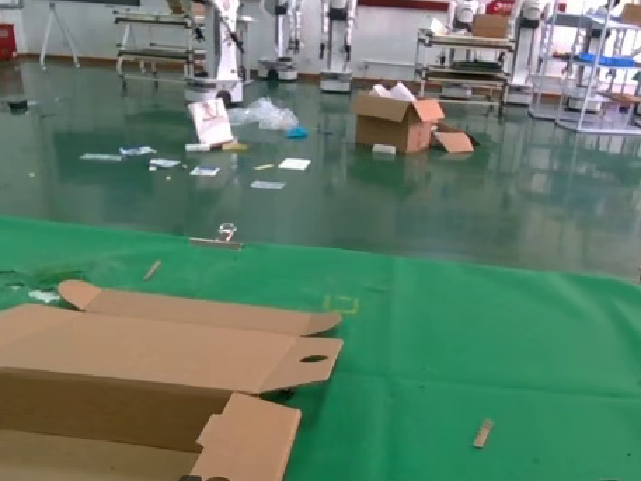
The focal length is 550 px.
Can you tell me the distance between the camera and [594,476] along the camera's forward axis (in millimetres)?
393

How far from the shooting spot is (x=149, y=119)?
4.766 m

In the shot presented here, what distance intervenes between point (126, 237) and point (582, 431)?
61.6 centimetres

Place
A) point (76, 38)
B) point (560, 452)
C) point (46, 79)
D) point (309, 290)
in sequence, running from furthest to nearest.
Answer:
point (76, 38), point (46, 79), point (309, 290), point (560, 452)

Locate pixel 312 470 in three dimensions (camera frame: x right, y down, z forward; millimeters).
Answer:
(-6, 168, 397)

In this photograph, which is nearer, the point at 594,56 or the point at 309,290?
the point at 309,290

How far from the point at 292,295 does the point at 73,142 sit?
3895 millimetres

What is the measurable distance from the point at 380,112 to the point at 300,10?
105.53 inches

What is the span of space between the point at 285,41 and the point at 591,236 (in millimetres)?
4384

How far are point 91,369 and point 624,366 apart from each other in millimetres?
487

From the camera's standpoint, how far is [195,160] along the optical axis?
150.25 inches

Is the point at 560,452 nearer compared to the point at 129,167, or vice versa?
the point at 560,452

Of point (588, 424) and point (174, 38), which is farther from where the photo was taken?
point (174, 38)

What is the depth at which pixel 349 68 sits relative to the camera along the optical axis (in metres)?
6.157

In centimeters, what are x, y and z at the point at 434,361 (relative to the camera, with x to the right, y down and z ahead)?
(11.1, 11.8, 52.9)

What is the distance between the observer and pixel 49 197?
3.091 meters

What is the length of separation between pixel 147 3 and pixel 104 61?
0.825 metres

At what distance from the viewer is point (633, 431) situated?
43.9cm

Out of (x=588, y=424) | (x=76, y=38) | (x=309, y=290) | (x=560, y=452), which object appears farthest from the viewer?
(x=76, y=38)

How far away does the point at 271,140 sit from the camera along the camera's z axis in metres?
4.362

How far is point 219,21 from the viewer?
535.3 cm

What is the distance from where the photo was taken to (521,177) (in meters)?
3.784

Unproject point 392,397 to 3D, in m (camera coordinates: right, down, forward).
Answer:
(0.063, 0.138, 0.477)
